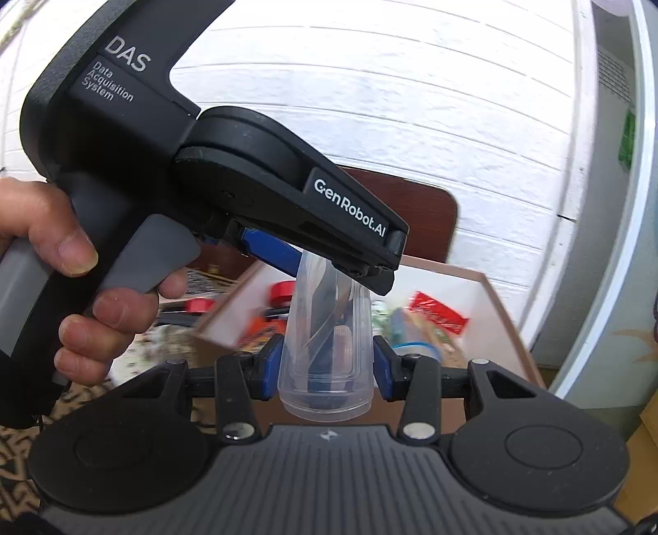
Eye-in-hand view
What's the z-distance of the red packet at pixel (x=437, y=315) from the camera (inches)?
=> 17.6 in.
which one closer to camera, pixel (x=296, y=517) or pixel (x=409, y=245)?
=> Pixel (x=296, y=517).
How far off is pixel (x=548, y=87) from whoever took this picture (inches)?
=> 14.2 in.
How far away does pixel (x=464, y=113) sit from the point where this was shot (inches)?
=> 16.2 in.
